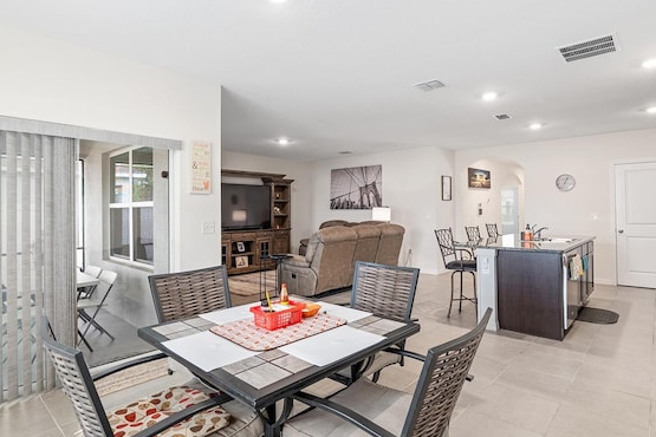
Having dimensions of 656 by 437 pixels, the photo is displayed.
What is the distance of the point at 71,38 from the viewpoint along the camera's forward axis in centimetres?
286

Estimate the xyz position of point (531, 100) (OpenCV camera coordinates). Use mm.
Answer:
(2387, -1380, 4381)

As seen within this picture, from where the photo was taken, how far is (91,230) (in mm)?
3274

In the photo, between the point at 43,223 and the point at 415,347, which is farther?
the point at 415,347

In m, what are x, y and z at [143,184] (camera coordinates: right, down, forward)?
(-1.75, -0.32, 3.64)

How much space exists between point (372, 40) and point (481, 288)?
9.29ft

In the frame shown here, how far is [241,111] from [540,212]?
5596 millimetres

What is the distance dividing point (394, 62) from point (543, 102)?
7.44 ft

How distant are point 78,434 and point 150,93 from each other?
262cm

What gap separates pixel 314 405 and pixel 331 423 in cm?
16

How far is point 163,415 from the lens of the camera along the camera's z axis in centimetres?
155

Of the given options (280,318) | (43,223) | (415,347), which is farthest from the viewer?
(415,347)

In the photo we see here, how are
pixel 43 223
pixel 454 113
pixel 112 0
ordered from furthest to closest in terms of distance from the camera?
pixel 454 113 > pixel 43 223 > pixel 112 0

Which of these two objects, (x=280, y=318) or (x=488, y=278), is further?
(x=488, y=278)

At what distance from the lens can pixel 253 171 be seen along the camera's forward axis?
8.74 m

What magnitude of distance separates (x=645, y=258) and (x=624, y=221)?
643mm

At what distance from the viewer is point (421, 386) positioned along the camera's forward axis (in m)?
1.13

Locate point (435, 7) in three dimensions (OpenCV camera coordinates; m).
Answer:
(0.69, -1.35, 2.41)

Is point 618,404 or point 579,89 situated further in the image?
point 579,89

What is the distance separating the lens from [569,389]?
2716mm

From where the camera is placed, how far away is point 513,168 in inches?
423

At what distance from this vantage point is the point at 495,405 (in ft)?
8.26

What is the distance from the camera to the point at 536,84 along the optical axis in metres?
3.83
